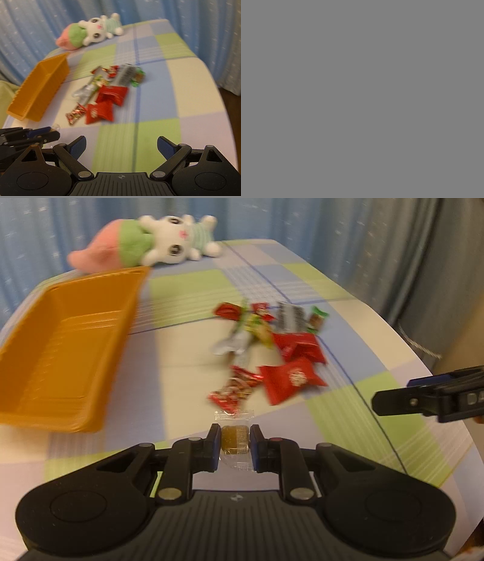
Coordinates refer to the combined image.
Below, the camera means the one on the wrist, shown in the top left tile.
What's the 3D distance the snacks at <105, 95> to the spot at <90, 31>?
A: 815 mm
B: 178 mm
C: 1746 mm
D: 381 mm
D
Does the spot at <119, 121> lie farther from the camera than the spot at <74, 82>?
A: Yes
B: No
B
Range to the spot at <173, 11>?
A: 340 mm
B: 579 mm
B
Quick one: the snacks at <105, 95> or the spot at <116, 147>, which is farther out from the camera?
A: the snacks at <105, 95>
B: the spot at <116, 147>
A
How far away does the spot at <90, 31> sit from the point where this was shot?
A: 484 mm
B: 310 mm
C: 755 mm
A
